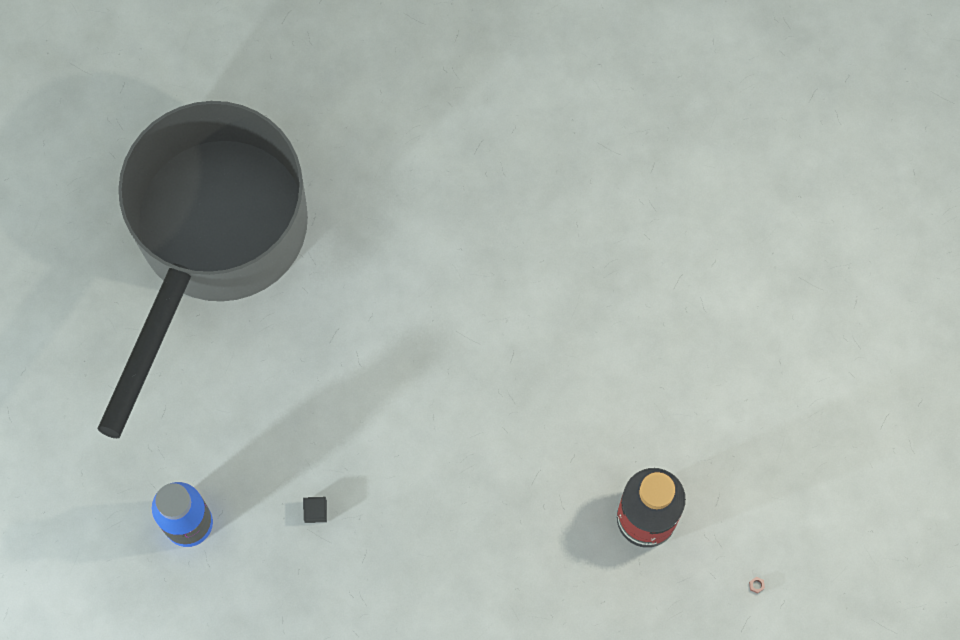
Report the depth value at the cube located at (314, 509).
2.00 m
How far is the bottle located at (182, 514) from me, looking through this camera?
1.92 m
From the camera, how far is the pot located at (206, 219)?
2.10 m
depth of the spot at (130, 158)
2.02 m
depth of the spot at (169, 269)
1.99 m
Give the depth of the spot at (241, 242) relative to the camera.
2.09 m
